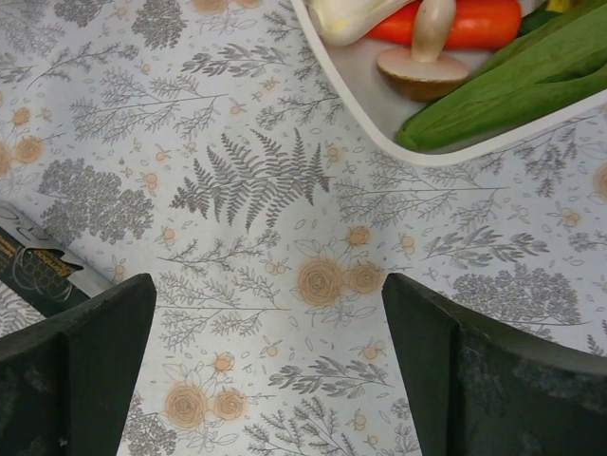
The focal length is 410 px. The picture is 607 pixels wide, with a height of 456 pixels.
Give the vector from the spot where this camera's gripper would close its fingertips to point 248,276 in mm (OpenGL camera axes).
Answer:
(-40, -27, -240)

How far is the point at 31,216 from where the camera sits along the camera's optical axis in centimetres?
40.2

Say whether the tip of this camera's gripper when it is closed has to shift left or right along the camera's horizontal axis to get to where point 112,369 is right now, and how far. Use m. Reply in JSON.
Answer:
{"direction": "left", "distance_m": 0.039}

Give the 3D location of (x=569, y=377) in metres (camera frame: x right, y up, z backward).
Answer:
(0.038, -0.021, -0.061)

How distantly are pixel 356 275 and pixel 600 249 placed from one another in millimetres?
215

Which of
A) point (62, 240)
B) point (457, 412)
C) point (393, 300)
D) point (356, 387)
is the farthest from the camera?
point (62, 240)

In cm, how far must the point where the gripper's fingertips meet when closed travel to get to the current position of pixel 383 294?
4.9

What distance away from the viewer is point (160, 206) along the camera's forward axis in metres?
0.399

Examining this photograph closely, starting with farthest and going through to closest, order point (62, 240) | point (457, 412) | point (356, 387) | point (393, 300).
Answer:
1. point (62, 240)
2. point (356, 387)
3. point (393, 300)
4. point (457, 412)

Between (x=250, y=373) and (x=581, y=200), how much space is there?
0.338 m

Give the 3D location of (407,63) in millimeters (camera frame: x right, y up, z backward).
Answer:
(87, 140, -357)

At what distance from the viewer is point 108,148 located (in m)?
0.407

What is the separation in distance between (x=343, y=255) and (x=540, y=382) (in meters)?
0.321

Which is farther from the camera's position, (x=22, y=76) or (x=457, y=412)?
(x=22, y=76)

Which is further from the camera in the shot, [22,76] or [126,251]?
[22,76]

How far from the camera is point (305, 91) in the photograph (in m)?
0.407

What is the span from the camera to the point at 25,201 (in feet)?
1.325

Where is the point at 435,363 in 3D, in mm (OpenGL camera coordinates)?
(33, -35, -107)

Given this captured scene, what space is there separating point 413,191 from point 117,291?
32.1 centimetres

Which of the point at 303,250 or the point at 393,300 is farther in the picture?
the point at 303,250

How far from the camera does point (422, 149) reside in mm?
368

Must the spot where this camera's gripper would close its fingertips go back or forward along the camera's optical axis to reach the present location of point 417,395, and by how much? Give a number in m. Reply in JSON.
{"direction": "back", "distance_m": 0.028}

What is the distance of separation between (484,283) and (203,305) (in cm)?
25.9

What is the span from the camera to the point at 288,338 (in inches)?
14.98

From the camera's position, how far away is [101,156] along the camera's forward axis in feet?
1.335

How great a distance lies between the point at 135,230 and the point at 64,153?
4.52 inches

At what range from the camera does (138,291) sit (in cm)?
13.0
